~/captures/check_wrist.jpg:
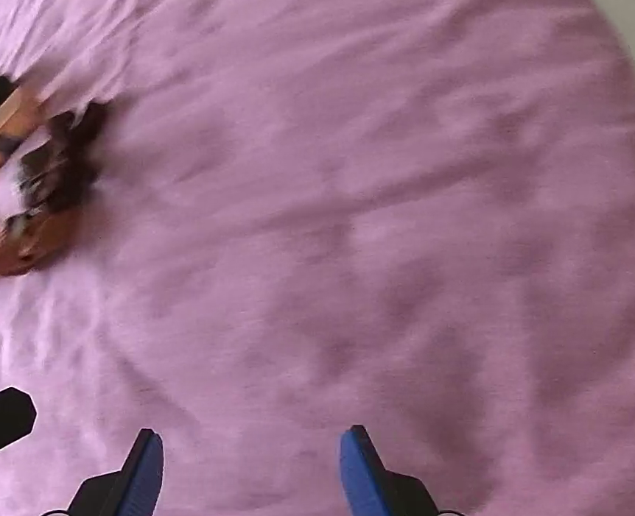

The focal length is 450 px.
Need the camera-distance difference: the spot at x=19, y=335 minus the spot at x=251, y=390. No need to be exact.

7 cm

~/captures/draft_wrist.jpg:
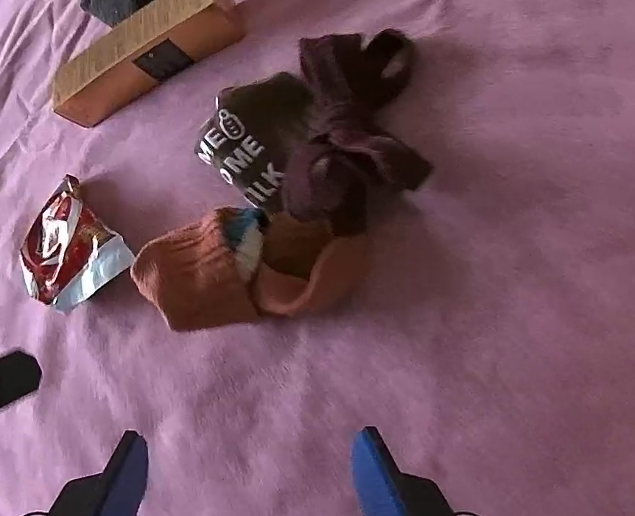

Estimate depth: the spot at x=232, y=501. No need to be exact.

19 cm

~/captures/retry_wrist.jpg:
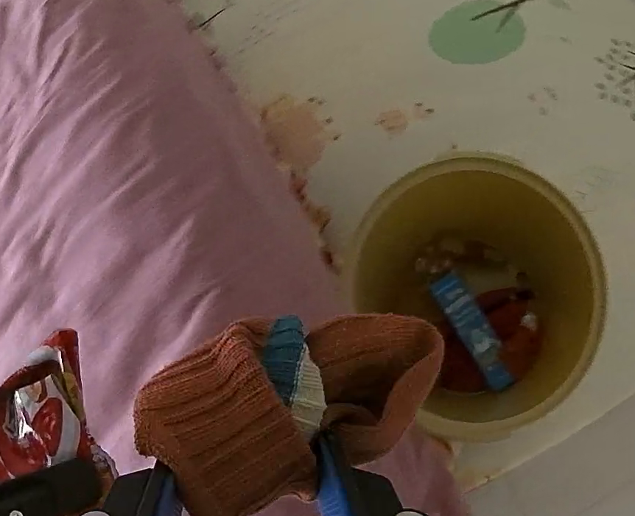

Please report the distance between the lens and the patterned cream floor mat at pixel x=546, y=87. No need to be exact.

71 cm

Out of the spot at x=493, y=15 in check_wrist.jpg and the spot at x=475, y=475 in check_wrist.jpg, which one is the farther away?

The spot at x=493, y=15 in check_wrist.jpg

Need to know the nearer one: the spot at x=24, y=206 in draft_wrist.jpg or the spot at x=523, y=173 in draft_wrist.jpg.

The spot at x=523, y=173 in draft_wrist.jpg

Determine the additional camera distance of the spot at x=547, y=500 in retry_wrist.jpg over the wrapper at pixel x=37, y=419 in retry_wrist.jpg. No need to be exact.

45 cm

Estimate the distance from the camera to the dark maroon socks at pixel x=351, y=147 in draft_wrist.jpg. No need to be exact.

17 cm

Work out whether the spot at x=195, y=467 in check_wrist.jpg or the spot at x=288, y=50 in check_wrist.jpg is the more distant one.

The spot at x=288, y=50 in check_wrist.jpg

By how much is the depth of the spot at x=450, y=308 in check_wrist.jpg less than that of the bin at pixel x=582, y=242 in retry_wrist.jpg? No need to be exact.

19 cm

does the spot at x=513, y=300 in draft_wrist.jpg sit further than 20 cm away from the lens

No

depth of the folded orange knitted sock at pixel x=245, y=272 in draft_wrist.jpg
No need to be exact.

17 cm

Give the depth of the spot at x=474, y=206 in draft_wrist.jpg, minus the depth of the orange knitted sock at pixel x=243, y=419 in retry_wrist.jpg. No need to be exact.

8 cm

